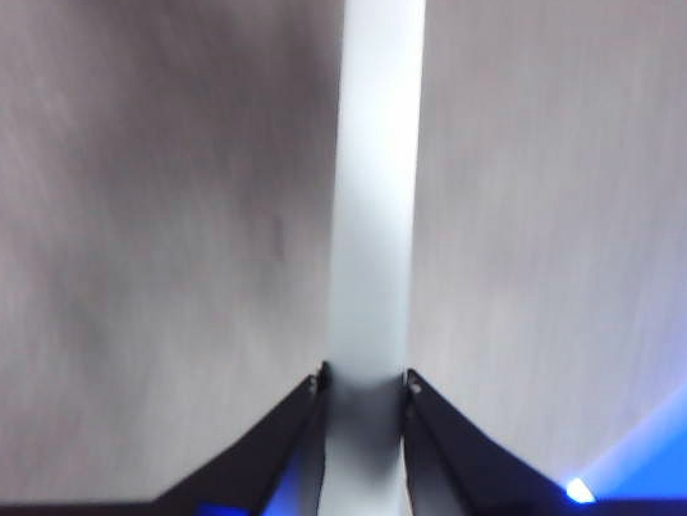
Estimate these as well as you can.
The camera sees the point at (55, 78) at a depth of 238 millimetres.
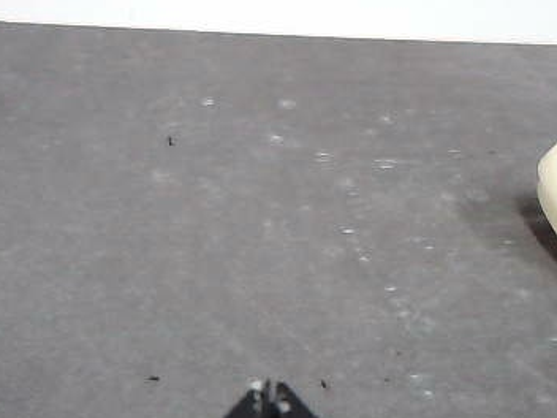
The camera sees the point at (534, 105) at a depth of 634 millimetres.
